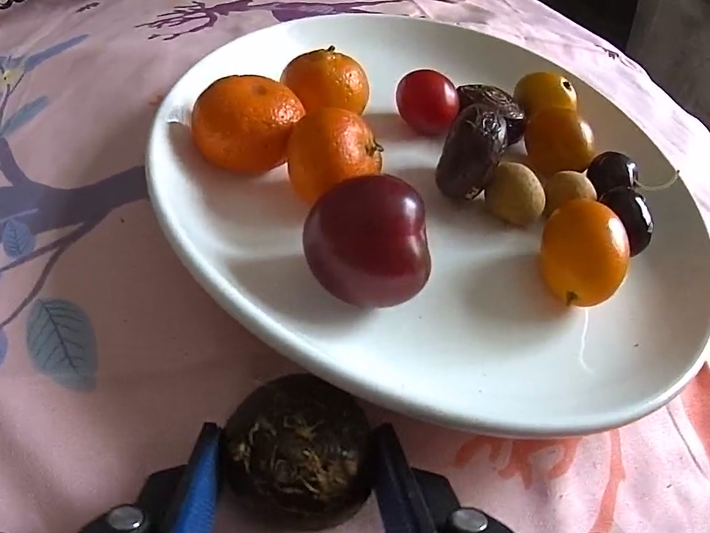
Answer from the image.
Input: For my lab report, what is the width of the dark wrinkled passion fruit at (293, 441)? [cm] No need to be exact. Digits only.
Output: 4
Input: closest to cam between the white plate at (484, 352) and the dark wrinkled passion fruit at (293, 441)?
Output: dark wrinkled passion fruit
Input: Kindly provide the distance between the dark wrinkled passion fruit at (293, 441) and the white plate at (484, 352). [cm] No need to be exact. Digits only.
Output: 7
